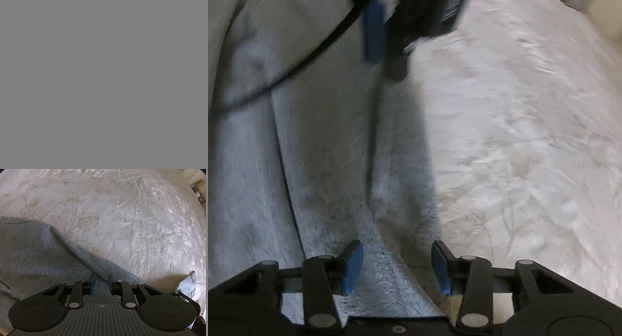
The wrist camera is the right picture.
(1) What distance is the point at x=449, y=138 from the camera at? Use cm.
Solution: roughly 23.7cm
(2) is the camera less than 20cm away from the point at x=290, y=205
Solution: yep
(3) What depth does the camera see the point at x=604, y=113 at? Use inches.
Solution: roughly 18.3in
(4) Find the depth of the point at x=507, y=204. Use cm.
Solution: roughly 22.5cm
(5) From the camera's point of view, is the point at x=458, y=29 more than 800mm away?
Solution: nope
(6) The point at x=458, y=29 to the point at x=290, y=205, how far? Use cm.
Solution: roughly 33.9cm
